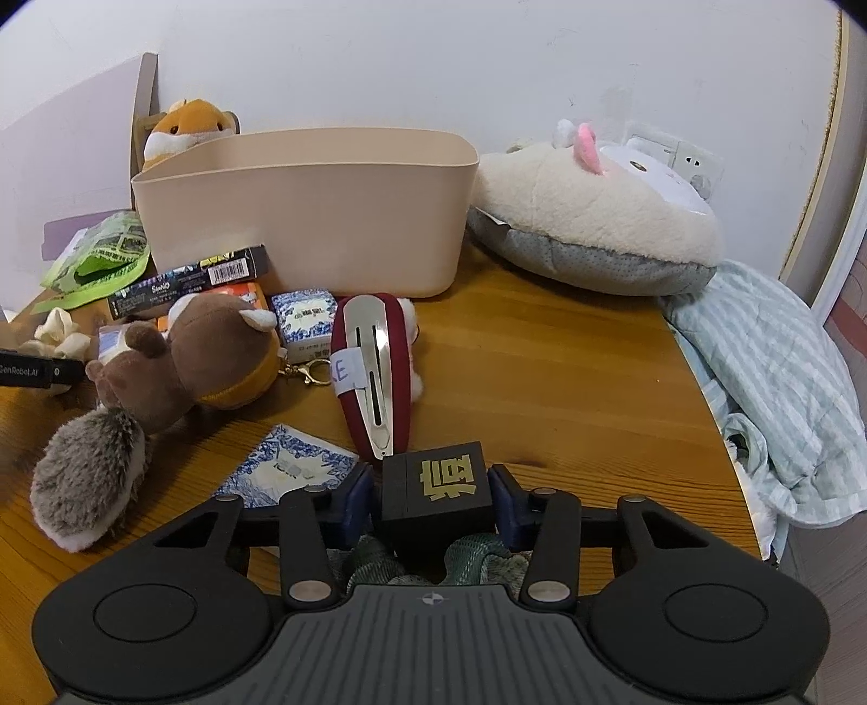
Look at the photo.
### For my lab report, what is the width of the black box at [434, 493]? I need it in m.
0.035 meters.

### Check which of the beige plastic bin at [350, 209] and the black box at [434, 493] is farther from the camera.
The beige plastic bin.

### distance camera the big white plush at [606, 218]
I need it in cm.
28.4 centimeters.

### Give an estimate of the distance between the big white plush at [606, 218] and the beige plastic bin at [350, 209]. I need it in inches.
7.7 inches.

